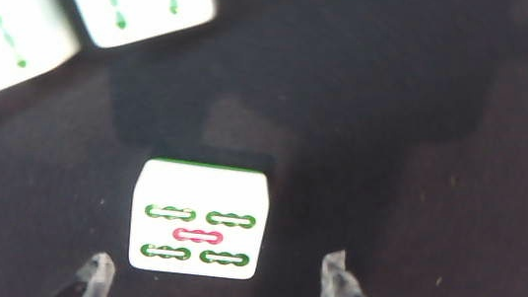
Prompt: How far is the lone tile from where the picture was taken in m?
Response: 0.148 m

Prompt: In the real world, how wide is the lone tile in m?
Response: 0.045 m

